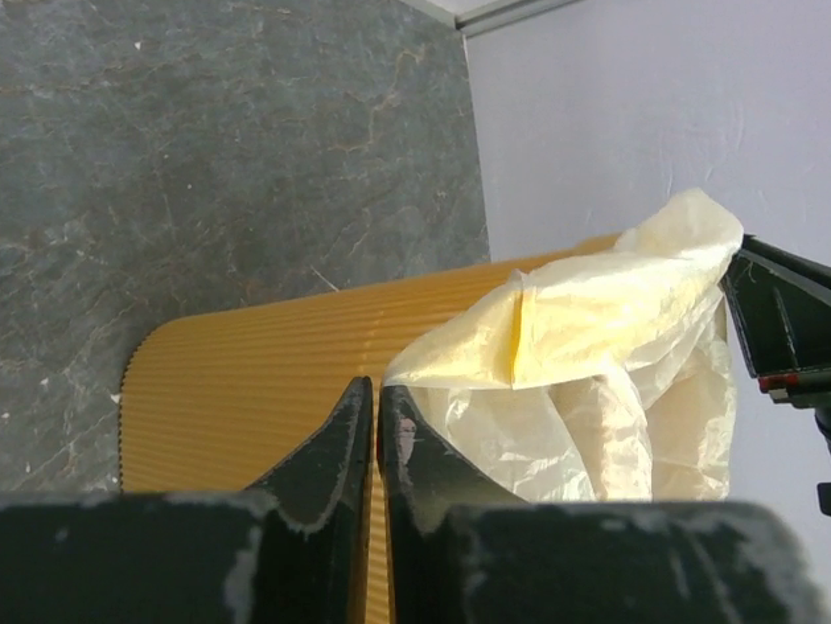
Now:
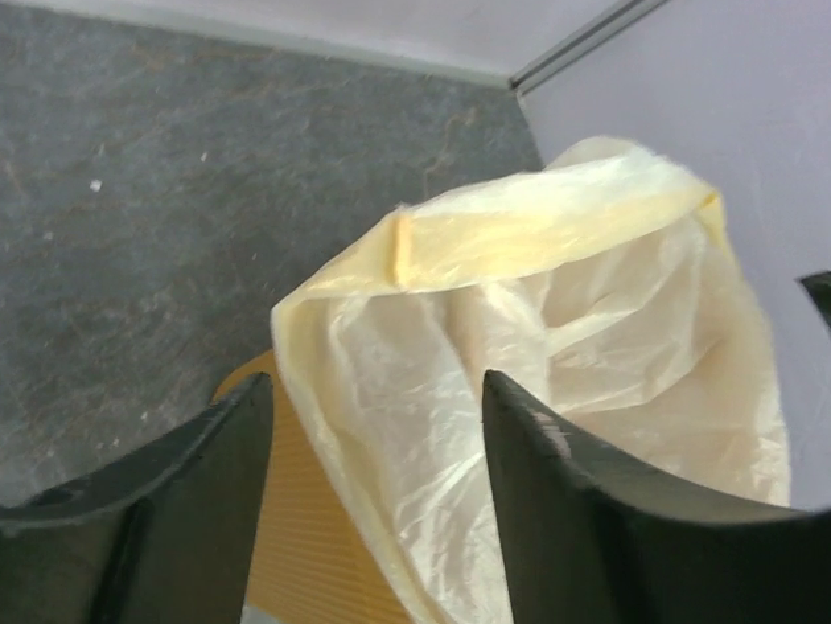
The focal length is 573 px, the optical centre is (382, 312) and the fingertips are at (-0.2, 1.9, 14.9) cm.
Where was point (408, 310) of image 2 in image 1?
[527, 395]
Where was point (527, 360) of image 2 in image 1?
[643, 453]
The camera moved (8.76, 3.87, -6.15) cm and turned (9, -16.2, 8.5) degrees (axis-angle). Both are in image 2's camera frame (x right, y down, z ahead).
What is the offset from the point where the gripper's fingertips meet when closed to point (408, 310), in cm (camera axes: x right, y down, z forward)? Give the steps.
Match in image 1: (527, 395)
Lens distortion: small
With the camera's turn undone = (527, 395) rotated by (-9, 16.2, -8.5) degrees = (748, 467)
Disparity in x = 748 − 408 = 340 px
Pixels from centre = 748 − 382 = 366 px
Depth = (focal length × move right − pixels from centre × move ahead) ÷ disparity = (573 × 8.76 − 366 × (-6.15)) ÷ 340 = (5019.48 − (-2250.9)) ÷ 340 = 7270.38 ÷ 340 = 21.4 cm
Right of the camera = (x − centre x) × depth ÷ focal length = (408 − 382) × 21.4 ÷ 573 = 1.0 cm
Down from the camera = (y − centre y) × depth ÷ focal length = (310 − 312) × 21.4 ÷ 573 = -0.1 cm
From the fingertips = (right, down, depth) − fingertips = (1.0, -0.1, 21.4) − (-0.2, 1.9, 14.9) = (1.2, -2.0, 6.5) cm
Would the fingertips close on that exact spot? no
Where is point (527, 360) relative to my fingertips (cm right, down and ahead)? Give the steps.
Match in image 1: (643, 453)
Lens distortion: small
With the camera's turn undone = (643, 453) rotated by (-9, 16.2, -8.5) degrees = (931, 529)
Disparity in x = 931 − 527 = 404 px
Pixels from centre = 931 − 382 = 549 px
Depth = (focal length × move right − pixels from centre × move ahead) ÷ disparity = (573 × 8.76 − 549 × (-6.15)) ÷ 404 = (5019.48 − (-3376.35)) ÷ 404 = 8395.83 ÷ 404 = 20.8 cm
Right of the camera = (x − centre x) × depth ÷ focal length = (527 − 382) × 20.8 ÷ 573 = 5.3 cm
Down from the camera = (y − centre y) × depth ÷ focal length = (360 − 312) × 20.8 ÷ 573 = 1.7 cm
From the fingertips = (right, down, depth) − fingertips = (5.3, 1.7, 20.8) − (-0.2, 1.9, 14.9) = (5.5, -0.2, 5.9) cm
Would the fingertips close on that exact spot? no
